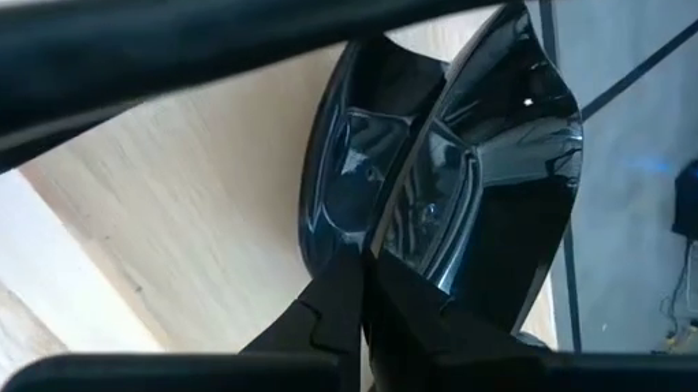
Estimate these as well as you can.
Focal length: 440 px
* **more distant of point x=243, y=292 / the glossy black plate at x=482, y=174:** point x=243, y=292
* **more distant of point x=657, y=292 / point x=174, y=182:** point x=657, y=292
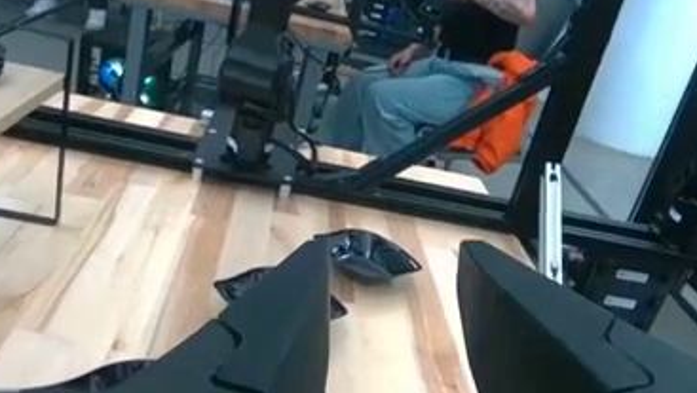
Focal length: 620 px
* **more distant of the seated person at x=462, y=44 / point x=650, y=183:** point x=650, y=183
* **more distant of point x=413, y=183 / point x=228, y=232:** point x=413, y=183
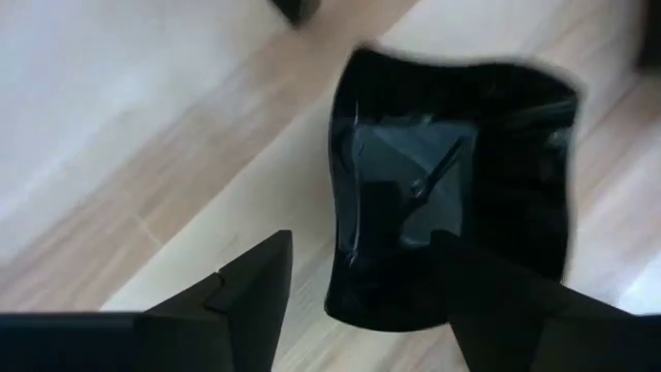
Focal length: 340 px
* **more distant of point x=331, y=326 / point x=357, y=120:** point x=331, y=326
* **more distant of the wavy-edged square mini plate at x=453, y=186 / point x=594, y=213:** point x=594, y=213
